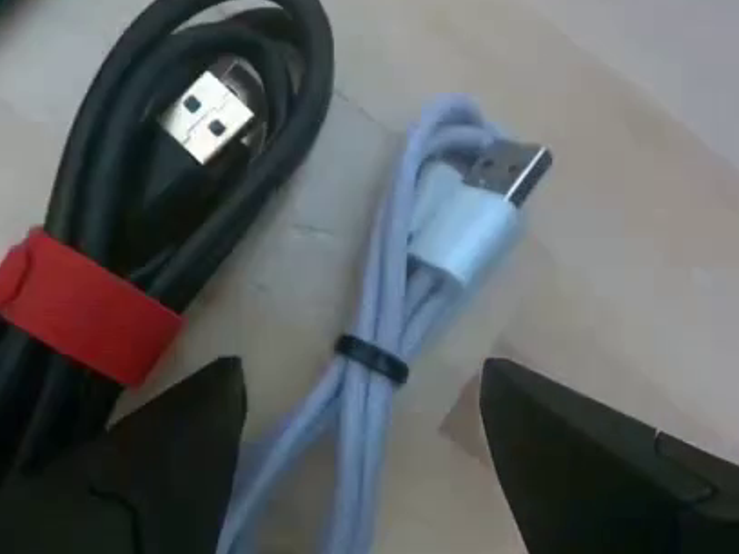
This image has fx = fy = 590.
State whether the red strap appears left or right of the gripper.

left

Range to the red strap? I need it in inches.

3.4

